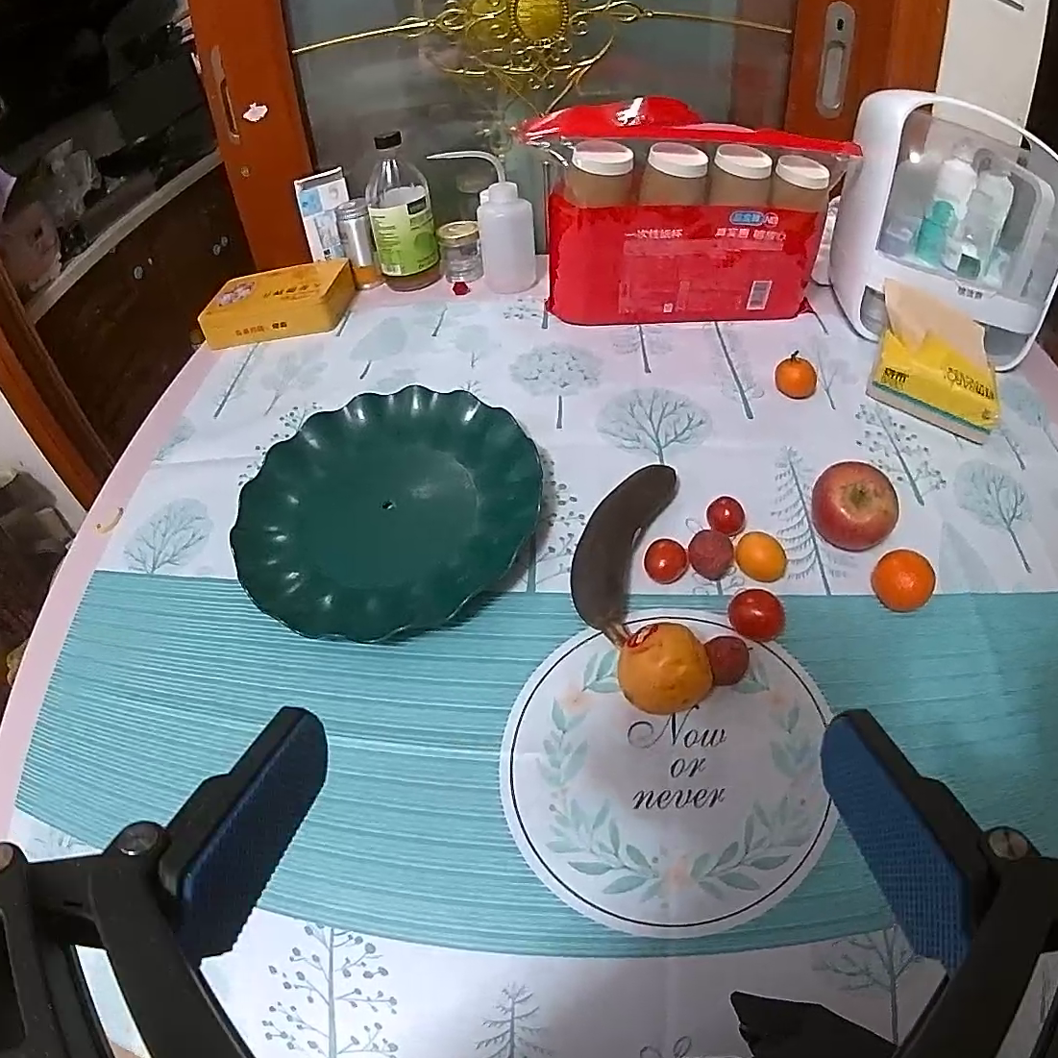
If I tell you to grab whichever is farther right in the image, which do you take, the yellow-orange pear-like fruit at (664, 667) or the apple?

the apple

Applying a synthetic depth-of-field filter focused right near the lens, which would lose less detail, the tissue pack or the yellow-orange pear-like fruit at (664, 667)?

the yellow-orange pear-like fruit

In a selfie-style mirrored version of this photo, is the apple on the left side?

yes

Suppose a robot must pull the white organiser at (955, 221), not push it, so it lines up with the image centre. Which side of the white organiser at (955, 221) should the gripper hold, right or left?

left

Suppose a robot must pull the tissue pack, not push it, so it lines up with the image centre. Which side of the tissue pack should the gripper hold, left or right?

left

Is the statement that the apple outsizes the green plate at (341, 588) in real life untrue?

yes

